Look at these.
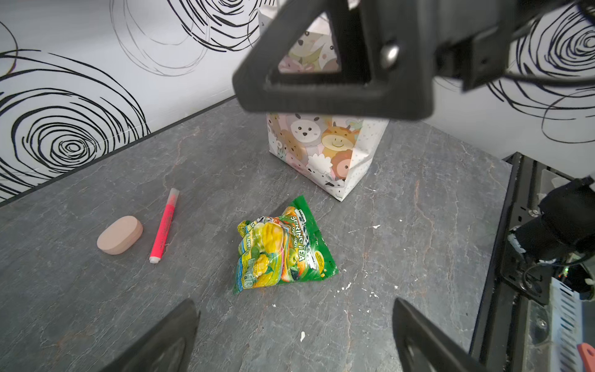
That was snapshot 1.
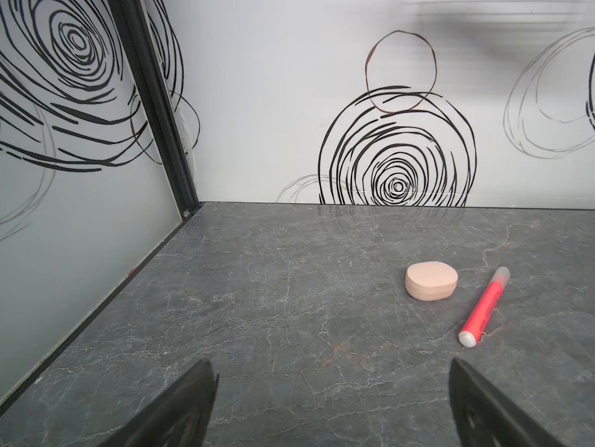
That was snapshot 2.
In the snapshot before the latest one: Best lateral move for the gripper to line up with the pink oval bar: left.
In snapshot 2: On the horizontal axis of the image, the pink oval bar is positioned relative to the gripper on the right.
